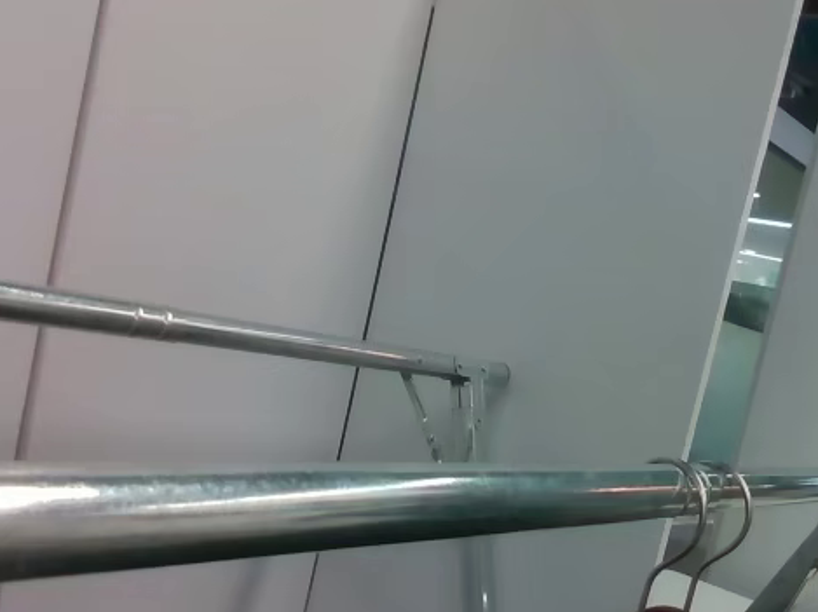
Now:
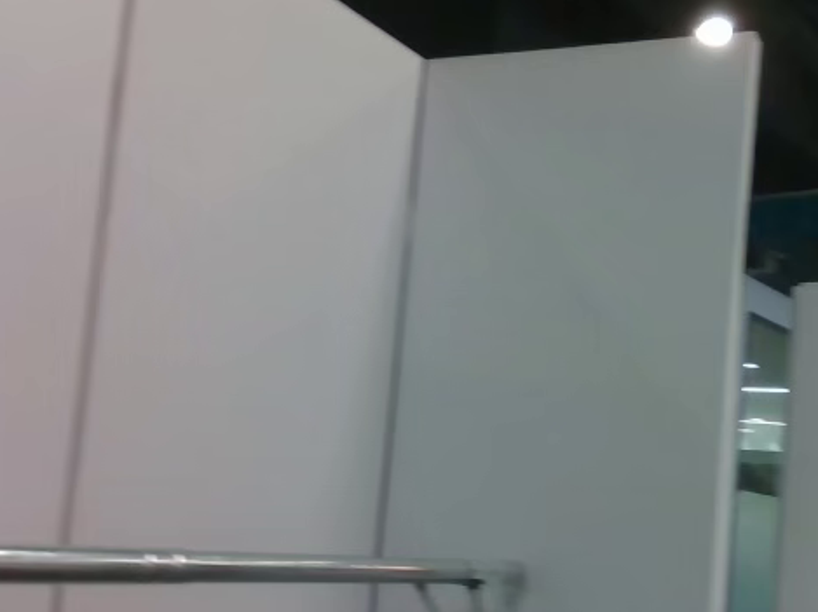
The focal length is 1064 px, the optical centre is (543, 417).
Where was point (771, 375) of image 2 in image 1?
[776, 208]
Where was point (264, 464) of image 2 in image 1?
[258, 233]
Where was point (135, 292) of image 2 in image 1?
[136, 29]
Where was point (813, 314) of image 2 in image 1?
out of view
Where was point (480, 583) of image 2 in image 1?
[464, 380]
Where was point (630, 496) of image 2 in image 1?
[625, 313]
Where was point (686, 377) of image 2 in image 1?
[700, 198]
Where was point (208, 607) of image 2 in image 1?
[192, 369]
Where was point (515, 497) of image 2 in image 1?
[509, 300]
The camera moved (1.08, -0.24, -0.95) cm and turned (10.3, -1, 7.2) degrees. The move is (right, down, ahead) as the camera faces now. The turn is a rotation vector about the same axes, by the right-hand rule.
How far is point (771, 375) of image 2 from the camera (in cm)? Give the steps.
In image 1: (776, 208)
Lens distortion: small
With the camera's turn undone = (776, 208) rotated by (-10.3, 1, -7.2) degrees = (775, 373)
Disparity in x = 775 − 771 = 4 px, too small to triangulate
Depth ≈ 598.7 cm
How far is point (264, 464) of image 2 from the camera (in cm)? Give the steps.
In image 1: (258, 233)
Lens distortion: small
With the camera's turn undone = (258, 233) rotated by (-10.3, 1, -7.2) degrees = (272, 461)
Disparity in x = 272 − 264 = 8 px, too small to triangulate
Depth ≈ 106.5 cm
